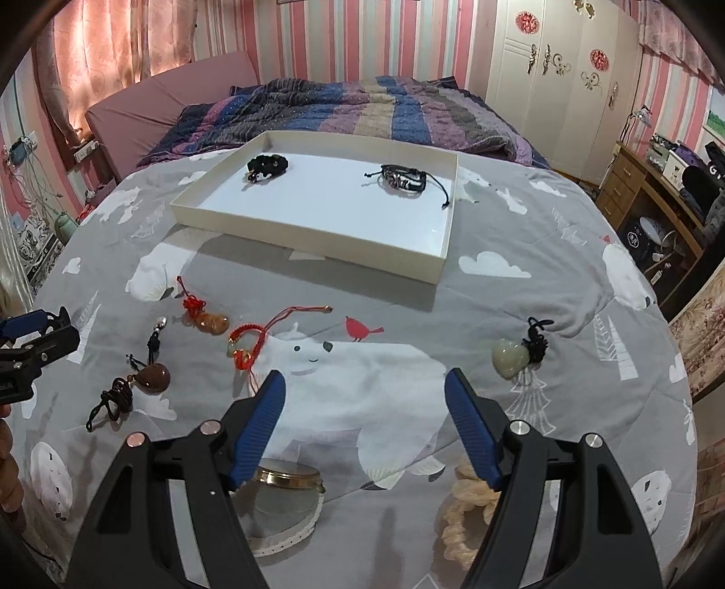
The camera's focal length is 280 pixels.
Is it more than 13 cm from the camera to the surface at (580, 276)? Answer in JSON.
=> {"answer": true}
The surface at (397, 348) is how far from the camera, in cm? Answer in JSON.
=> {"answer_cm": 20.9}
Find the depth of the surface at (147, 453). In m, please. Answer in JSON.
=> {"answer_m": 0.054}
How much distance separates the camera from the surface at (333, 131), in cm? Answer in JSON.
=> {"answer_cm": 102.9}
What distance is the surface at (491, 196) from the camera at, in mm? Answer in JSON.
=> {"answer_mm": 339}
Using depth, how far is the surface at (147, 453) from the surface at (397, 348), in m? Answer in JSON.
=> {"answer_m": 0.179}
